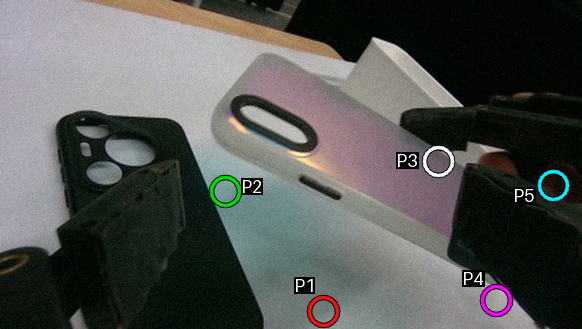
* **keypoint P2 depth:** 8.6 inches
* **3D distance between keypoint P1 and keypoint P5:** 5.9 inches
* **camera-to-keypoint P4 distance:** 12.5 inches
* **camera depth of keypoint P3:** 5.7 inches
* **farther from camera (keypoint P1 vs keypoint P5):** keypoint P1
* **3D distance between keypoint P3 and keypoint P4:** 10.7 inches
